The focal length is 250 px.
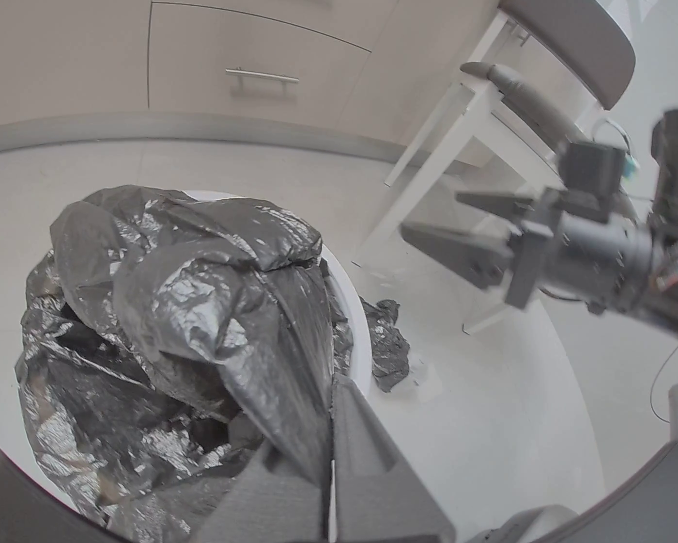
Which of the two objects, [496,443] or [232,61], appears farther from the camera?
[496,443]

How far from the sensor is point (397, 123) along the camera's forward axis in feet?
2.165

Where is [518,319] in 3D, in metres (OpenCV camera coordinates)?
(0.614, 0.172, 0.752)

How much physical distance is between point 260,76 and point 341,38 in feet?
0.619

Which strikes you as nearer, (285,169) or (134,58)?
(134,58)

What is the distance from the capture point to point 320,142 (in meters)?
0.703

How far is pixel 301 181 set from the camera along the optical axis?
2.053 feet

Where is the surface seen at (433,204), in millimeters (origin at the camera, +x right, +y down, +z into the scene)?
(345, -240, 866)

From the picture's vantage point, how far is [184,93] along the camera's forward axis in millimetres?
381

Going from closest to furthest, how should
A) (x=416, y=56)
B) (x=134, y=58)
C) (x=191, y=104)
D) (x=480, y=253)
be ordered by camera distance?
1. (x=480, y=253)
2. (x=134, y=58)
3. (x=191, y=104)
4. (x=416, y=56)

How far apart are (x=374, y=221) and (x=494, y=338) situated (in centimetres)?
48.2

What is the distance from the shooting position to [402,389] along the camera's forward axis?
45.6cm

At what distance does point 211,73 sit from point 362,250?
0.485 m

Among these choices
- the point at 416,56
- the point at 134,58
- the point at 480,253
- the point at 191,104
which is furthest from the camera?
the point at 416,56

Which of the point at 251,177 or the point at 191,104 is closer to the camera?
the point at 191,104

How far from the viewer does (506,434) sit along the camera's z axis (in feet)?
1.638

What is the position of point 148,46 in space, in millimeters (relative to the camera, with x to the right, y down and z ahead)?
(-337, -394, 266)

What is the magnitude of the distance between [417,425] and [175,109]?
31.51 inches

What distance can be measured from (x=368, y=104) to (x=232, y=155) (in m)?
0.381

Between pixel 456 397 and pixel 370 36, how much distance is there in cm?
80.4

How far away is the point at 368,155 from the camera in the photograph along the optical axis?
32.56 inches

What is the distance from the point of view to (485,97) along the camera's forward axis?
24.9 centimetres

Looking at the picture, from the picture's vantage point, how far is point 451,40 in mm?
443
